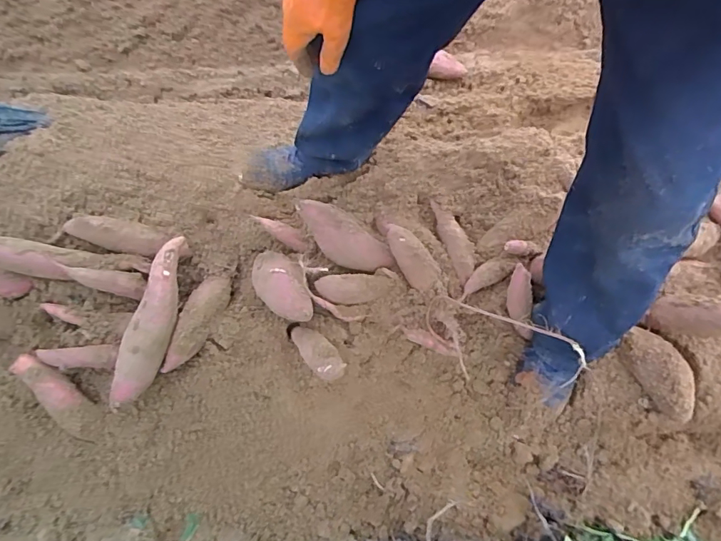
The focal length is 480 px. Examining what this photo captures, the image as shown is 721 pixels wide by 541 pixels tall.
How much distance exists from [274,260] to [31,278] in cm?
41.5

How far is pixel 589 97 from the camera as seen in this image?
1.141 m

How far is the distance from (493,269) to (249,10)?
963 millimetres

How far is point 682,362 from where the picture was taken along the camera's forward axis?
2.527 ft

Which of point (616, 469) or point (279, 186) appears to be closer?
point (616, 469)

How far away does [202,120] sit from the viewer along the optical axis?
1.119 m

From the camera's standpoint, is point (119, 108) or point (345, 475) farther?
point (119, 108)

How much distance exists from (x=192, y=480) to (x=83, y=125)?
0.741 m

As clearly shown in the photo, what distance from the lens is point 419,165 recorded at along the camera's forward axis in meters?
0.919

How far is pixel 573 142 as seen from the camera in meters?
0.919

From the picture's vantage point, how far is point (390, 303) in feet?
2.749

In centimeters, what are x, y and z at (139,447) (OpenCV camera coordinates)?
(-37.5, 30.0, 80.6)

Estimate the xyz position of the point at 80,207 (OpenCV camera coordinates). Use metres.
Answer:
(-0.499, -0.112, 0.855)

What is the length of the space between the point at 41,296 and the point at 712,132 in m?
0.978

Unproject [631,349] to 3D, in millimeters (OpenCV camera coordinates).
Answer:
(462, 135, 814)

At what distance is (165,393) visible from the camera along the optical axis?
0.832m

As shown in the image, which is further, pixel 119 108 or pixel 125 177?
pixel 119 108

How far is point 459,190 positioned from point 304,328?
38.9 centimetres

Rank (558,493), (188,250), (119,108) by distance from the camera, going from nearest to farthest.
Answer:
(558,493), (188,250), (119,108)

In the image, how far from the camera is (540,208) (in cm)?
86.2

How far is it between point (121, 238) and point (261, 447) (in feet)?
1.468

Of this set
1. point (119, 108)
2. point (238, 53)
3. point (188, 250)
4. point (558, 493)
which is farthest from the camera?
point (238, 53)

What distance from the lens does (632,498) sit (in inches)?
30.11
